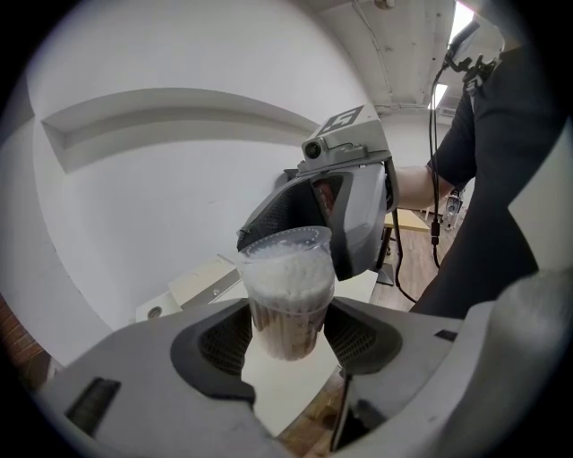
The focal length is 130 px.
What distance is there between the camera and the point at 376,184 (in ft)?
0.229

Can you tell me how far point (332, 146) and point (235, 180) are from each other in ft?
2.118

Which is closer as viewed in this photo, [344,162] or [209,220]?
[344,162]

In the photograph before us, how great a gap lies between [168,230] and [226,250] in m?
0.311

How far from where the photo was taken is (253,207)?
787 millimetres

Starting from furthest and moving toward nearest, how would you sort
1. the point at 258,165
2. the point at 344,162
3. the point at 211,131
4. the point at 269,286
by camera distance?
the point at 258,165 > the point at 211,131 > the point at 344,162 > the point at 269,286

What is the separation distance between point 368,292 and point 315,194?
17.07 inches

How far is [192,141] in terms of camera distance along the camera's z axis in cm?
45.4

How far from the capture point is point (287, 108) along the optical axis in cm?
59.9

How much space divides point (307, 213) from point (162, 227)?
0.616m

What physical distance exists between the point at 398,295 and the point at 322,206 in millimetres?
1520

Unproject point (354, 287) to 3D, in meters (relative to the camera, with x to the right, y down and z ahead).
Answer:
(0.238, 0.208, 0.423)

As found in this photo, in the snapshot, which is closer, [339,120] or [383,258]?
[339,120]

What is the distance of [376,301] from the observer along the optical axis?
1.010 metres

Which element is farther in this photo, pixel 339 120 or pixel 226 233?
pixel 226 233

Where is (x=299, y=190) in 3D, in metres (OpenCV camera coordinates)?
(0.013, -0.039, 0.134)

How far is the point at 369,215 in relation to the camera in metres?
0.057

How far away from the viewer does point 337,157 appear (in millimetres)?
116

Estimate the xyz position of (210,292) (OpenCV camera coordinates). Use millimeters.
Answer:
(-255, 214, 394)

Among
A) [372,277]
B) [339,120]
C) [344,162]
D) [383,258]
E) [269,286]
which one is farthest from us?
[383,258]

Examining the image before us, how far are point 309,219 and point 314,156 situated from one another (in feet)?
0.225

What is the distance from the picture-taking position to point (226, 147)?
580 millimetres

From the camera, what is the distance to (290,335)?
6.6cm
